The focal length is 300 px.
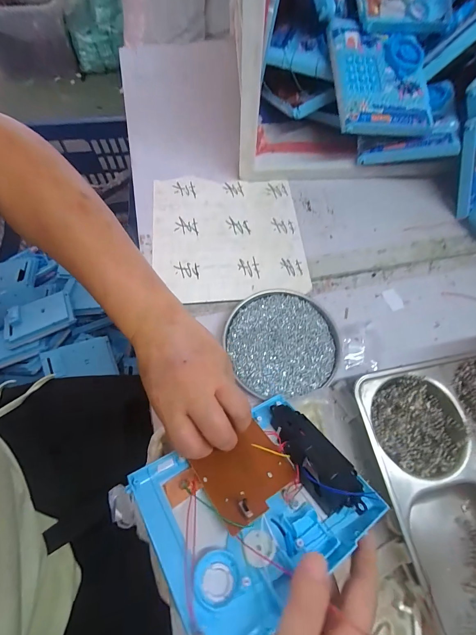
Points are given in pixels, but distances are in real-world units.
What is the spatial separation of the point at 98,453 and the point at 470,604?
419 mm

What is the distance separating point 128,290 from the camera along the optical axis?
0.903 ft

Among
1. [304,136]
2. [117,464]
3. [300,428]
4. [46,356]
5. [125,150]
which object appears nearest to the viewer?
[300,428]

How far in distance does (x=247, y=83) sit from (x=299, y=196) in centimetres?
16.2

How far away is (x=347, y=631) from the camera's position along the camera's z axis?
0.177m

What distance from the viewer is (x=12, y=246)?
3.386 ft

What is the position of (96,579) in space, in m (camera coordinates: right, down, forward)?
(-0.150, 0.278, 0.318)

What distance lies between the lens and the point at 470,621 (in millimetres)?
274

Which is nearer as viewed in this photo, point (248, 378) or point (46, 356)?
point (248, 378)

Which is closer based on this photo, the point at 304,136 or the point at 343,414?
the point at 343,414

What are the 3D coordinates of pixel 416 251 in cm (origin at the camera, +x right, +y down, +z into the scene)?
(25.9, -9.6, 43.5)

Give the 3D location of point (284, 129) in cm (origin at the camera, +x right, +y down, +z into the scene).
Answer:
(7.8, -31.5, 50.1)

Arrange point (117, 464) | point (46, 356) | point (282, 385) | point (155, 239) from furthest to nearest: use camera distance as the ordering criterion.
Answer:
point (46, 356), point (155, 239), point (117, 464), point (282, 385)

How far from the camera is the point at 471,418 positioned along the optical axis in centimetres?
31.2

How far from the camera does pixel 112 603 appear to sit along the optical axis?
0.318 metres

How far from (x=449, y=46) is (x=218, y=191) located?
375 millimetres

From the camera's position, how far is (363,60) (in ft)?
1.326

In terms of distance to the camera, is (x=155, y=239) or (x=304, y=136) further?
(x=304, y=136)

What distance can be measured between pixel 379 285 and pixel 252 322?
0.632ft

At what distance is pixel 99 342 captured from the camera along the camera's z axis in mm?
808

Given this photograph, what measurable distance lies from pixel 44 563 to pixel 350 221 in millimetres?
555

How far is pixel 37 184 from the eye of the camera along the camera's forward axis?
0.254 m

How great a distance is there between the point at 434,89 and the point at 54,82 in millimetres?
1895
